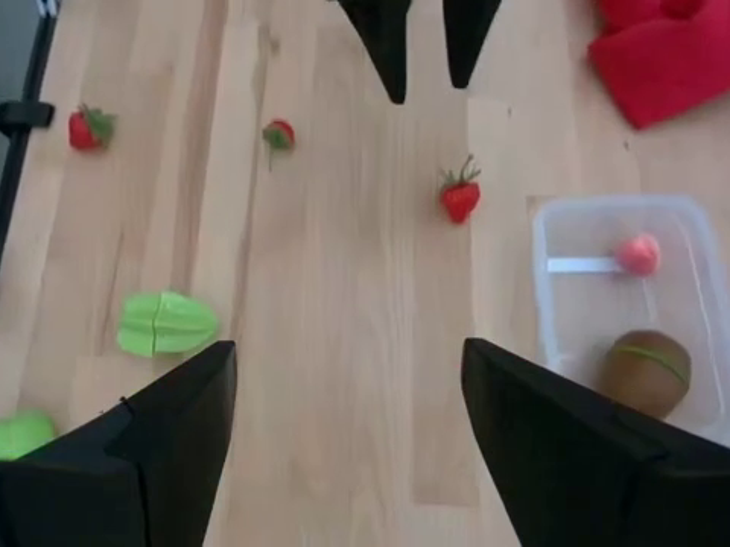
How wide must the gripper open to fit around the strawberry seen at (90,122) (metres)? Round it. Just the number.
0.04

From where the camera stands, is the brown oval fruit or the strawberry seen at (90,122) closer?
brown oval fruit

